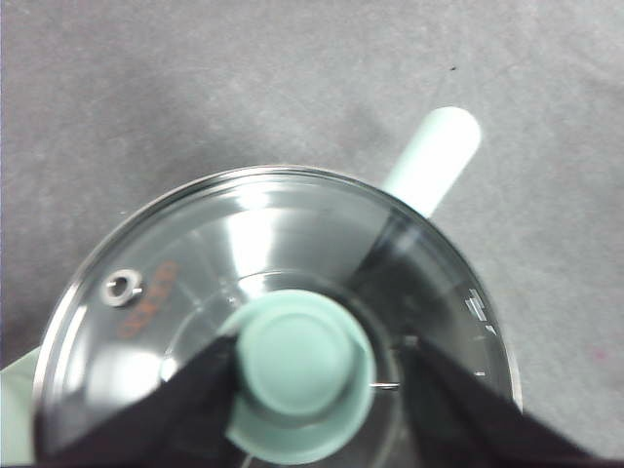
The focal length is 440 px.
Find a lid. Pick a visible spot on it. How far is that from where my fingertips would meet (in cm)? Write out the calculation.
Where the fingertips would meet: at (322, 340), depth ≈ 12.3 cm
Lid: at (178, 277), depth ≈ 17.3 cm
Ahead = object depth - fingertip depth = 17.3 - 12.3 = 5.0 cm
Right of the fingertips ≈ -5.6 cm
Down from the fingertips ≈ -1.3 cm
Distance = √(ahead² + right² + down²) = √(5.0² + (-5.6)² + (-1.3)²) = 7.6 cm
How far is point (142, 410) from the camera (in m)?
0.081
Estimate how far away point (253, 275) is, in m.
0.188
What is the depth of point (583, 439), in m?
0.291
